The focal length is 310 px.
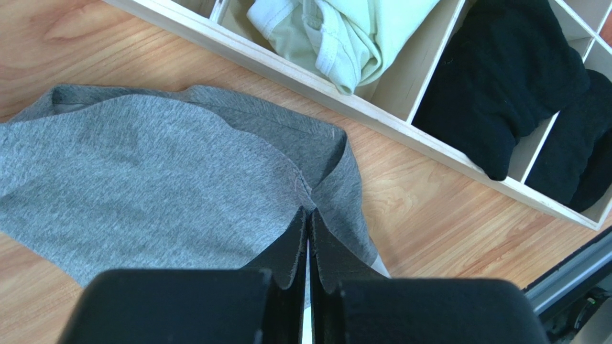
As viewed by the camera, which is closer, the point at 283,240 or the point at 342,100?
the point at 283,240

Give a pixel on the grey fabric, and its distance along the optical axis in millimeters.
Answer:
(158, 186), 181 millimeters

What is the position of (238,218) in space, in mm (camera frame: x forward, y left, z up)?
(198, 46, -28)

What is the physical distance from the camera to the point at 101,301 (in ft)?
0.103

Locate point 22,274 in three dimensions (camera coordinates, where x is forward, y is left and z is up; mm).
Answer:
(172, 161, -56)

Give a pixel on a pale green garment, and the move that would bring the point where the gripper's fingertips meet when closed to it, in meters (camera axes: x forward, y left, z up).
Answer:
[337,28], offset (-0.010, -0.013, 0.085)

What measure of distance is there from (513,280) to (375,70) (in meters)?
0.284

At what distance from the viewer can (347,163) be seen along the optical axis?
20.5 cm

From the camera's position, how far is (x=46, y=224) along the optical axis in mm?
165

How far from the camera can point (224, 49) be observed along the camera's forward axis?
0.148 m

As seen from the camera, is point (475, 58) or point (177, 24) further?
point (475, 58)

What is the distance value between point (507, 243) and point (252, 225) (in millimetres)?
251

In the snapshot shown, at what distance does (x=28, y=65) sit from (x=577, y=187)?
360 mm

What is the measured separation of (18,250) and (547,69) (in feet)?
1.059

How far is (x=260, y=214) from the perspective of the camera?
7.83 inches

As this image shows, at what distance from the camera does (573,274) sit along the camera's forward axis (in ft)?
1.152

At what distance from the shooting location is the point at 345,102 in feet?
0.515

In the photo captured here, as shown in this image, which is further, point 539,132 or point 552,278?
point 552,278

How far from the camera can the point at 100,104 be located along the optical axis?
0.158 metres
